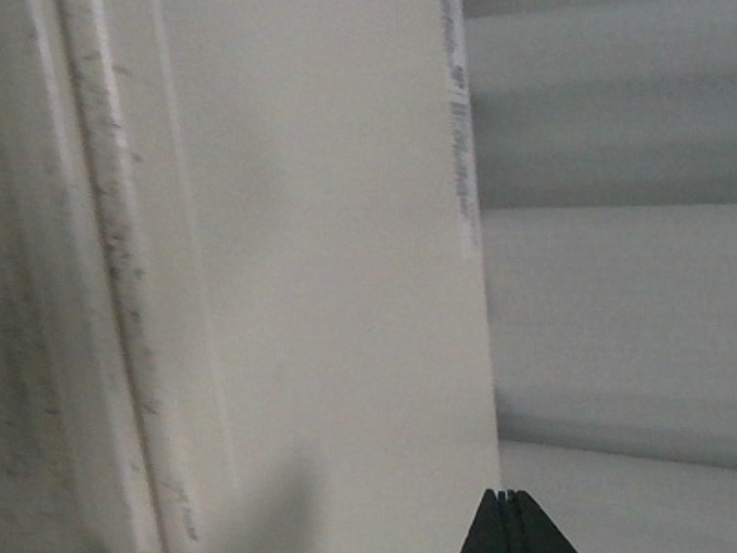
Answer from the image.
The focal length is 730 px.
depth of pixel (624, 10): 0.253 metres
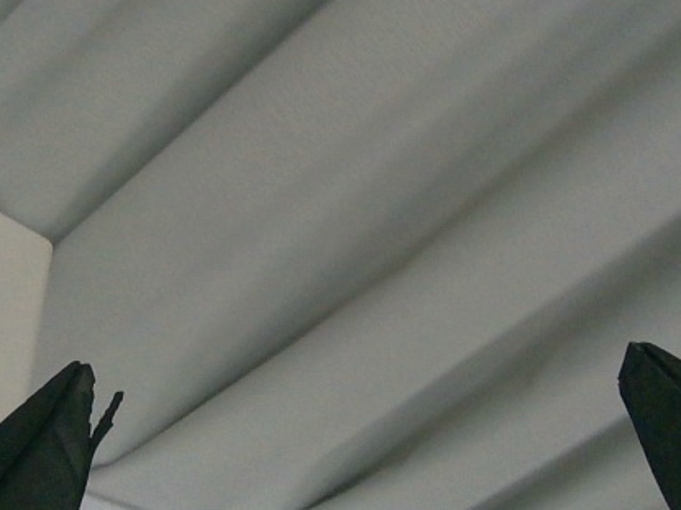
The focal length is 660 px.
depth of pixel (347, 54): 0.321 metres
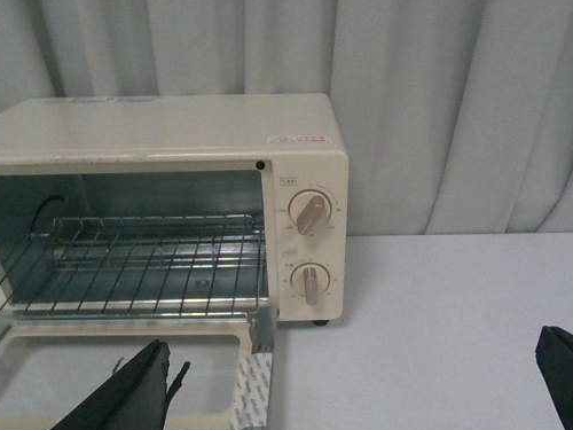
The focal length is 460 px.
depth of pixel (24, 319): 0.435 metres
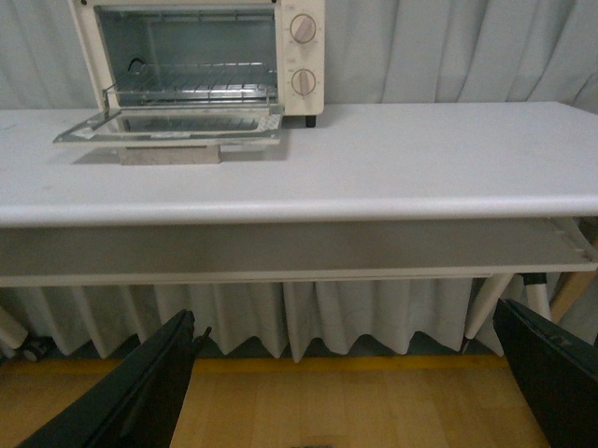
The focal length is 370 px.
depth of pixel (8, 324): 1.041 metres
